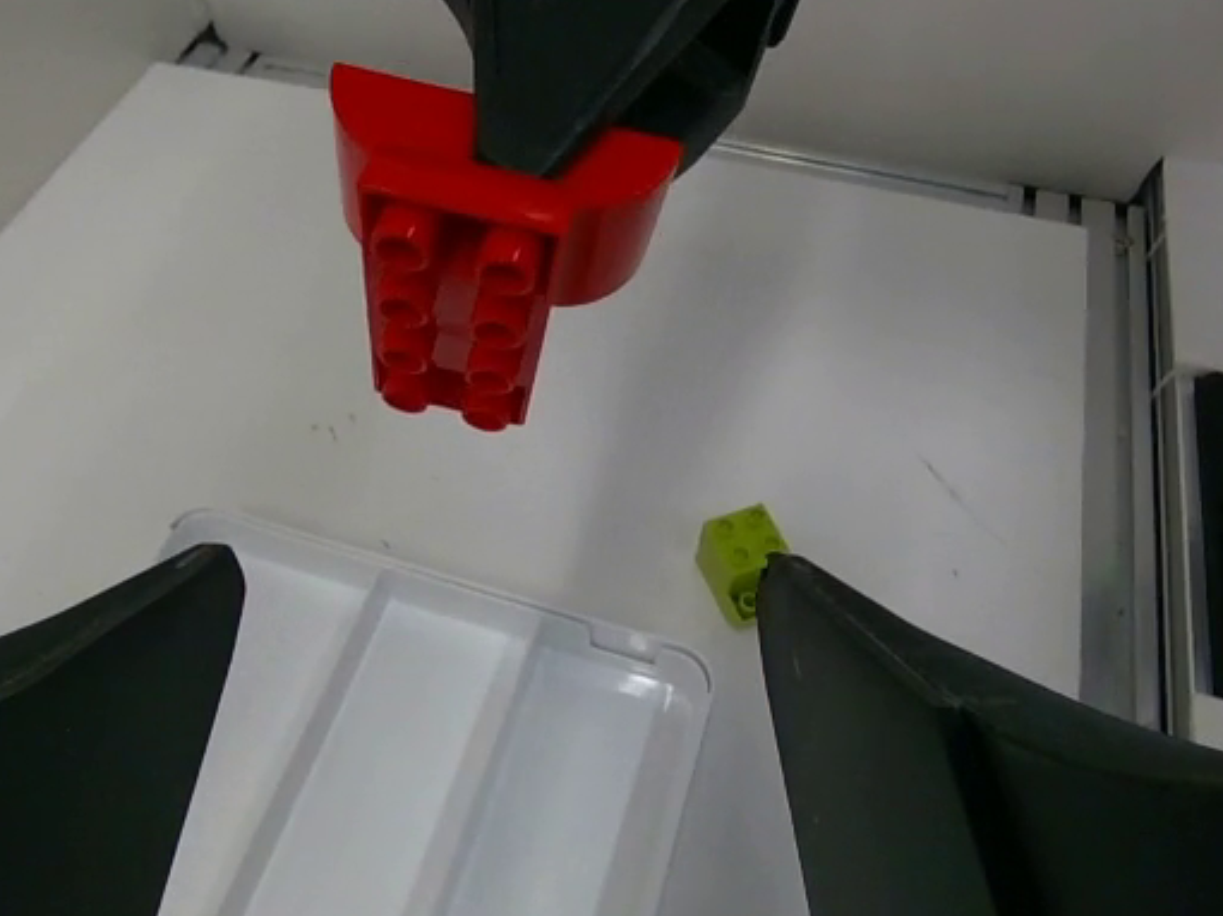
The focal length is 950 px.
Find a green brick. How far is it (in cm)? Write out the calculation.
Position in the image: (734, 545)
Opposite edges: (707, 583), (785, 542)
Size in the image = sqrt((785 - 707)**2 + (583 - 542)**2) = 88 px
True size ~ 4.3 cm
Depth = focal length * true size / size in the image = 950 * 4.3 / 88 = 46.4 cm
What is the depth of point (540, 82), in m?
0.16
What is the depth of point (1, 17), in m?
0.59
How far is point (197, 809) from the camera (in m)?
0.41
